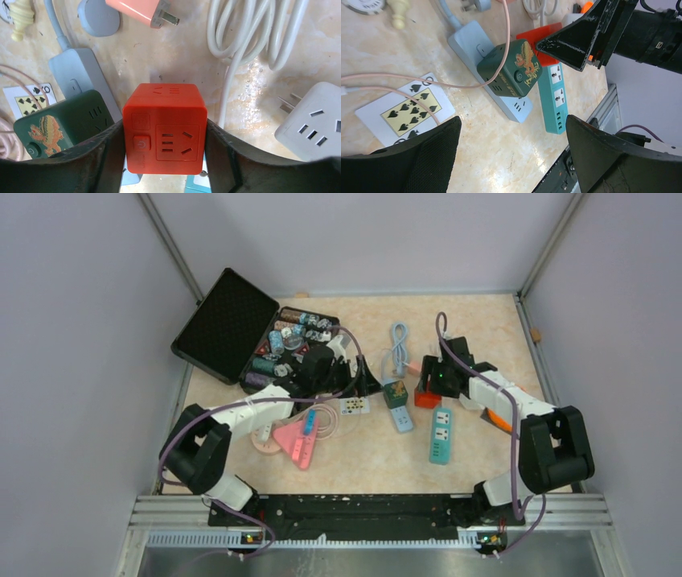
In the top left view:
gripper lateral delta to the white adapter at <309, 121>	Right by 10.5 cm.
end effector tip to the red cube plug at <164, 132> distance	2.9 cm.
range to the white adapter at <309, 121>	12.5 cm.
